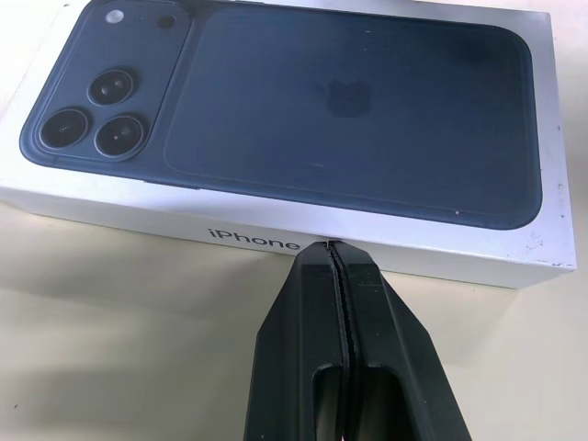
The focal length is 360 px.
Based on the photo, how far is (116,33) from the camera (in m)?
0.121

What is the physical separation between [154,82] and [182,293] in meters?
0.066

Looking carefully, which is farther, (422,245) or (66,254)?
(66,254)

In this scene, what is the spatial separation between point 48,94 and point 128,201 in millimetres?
49

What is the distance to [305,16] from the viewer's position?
0.118 meters

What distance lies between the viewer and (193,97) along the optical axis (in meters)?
0.107

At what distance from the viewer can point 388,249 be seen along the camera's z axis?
9.4cm

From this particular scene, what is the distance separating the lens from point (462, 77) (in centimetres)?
10.7

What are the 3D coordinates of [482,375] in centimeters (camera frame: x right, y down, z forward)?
(5.5, 4.5, 10.4)

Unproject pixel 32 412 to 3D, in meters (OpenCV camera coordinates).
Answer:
(-0.074, 0.054, 0.101)

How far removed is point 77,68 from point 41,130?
0.025m

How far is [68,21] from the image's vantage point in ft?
0.412

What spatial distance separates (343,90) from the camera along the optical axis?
0.108 m

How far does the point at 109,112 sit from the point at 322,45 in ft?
0.228

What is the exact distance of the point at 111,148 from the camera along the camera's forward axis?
10.6cm

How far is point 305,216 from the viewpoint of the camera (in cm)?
9.4

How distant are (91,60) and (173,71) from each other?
3.1 centimetres

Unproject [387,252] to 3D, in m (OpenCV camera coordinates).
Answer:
(0.025, 0.008, 0.096)

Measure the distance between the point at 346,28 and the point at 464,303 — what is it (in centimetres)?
9.5

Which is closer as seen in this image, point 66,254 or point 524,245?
point 524,245
